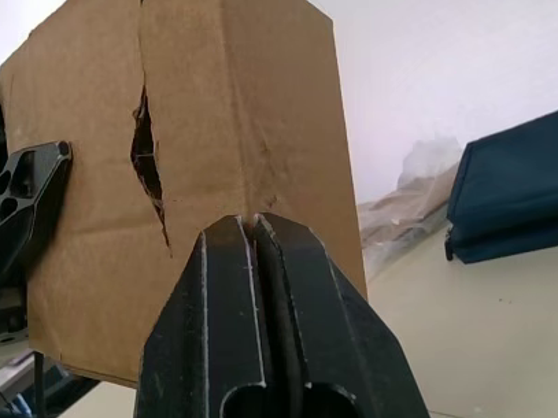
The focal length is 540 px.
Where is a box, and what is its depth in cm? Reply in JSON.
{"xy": [183, 71], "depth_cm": 11.0}
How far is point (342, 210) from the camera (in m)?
0.142
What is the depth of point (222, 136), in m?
0.104
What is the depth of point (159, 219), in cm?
11.8
